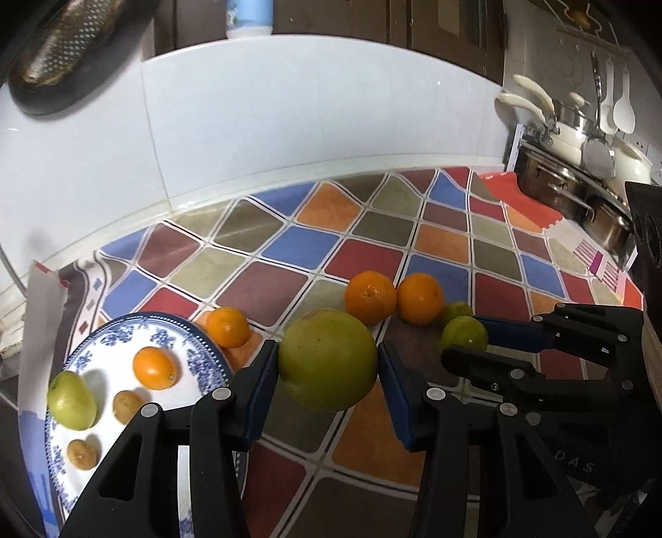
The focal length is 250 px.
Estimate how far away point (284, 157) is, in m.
0.306
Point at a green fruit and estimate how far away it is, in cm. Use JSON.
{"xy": [463, 331], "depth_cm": 13.2}
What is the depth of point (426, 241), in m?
0.294
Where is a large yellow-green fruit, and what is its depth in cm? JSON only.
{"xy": [327, 354], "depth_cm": 10.2}
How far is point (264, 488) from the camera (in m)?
0.112
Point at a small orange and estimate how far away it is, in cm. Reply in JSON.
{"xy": [419, 292], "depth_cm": 18.4}
